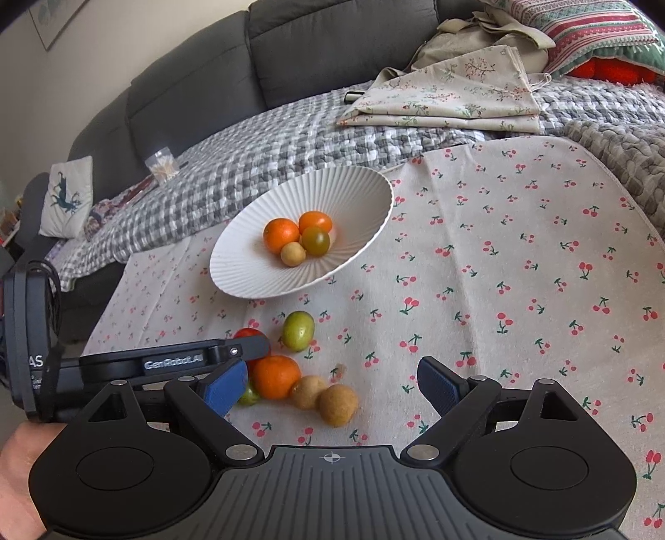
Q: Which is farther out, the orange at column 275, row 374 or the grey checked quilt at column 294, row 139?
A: grey checked quilt
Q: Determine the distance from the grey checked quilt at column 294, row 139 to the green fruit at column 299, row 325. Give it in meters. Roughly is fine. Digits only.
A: 0.36
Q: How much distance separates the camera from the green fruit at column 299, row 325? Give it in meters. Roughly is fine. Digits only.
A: 0.25
